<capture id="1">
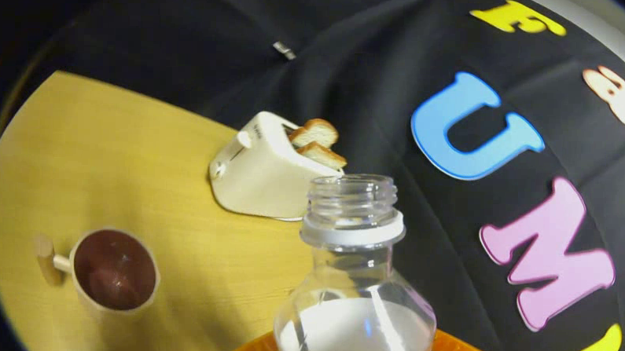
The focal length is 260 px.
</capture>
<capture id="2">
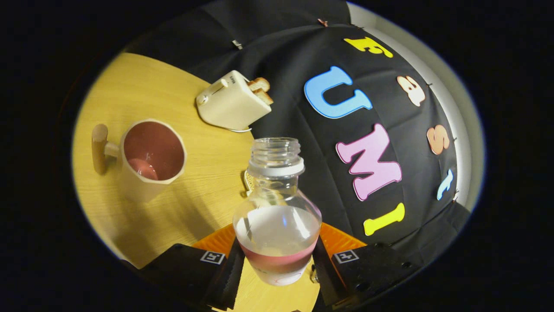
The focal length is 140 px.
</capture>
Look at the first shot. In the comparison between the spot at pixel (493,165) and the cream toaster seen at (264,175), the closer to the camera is the cream toaster seen at (264,175).
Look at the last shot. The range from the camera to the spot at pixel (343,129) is 0.616m.
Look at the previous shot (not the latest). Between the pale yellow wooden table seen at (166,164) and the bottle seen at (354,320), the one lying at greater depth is the pale yellow wooden table.
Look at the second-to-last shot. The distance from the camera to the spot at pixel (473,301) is 0.451m.
